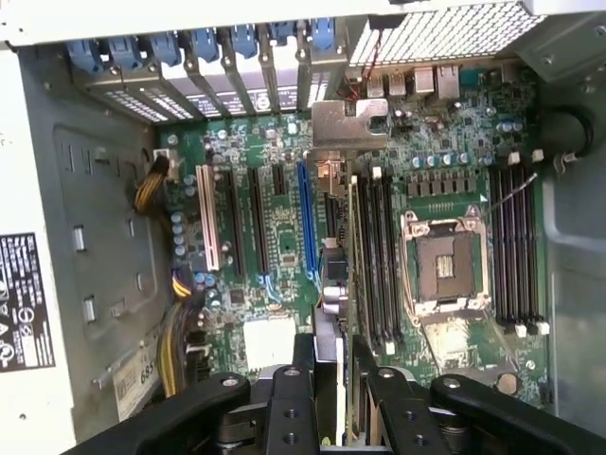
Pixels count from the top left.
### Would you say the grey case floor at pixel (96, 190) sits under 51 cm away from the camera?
Yes

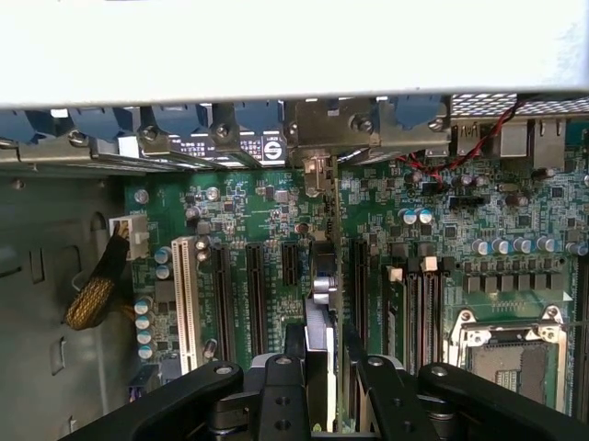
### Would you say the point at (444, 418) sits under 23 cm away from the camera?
Yes

